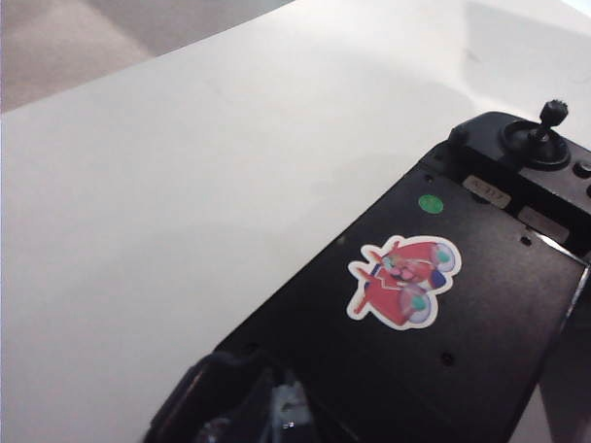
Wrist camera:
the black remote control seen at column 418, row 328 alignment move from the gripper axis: Right 42 millimetres / down 26 millimetres.
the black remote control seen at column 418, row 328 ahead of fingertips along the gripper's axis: 45 millimetres.
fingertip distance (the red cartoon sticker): 77 millimetres.
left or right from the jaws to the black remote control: Right.
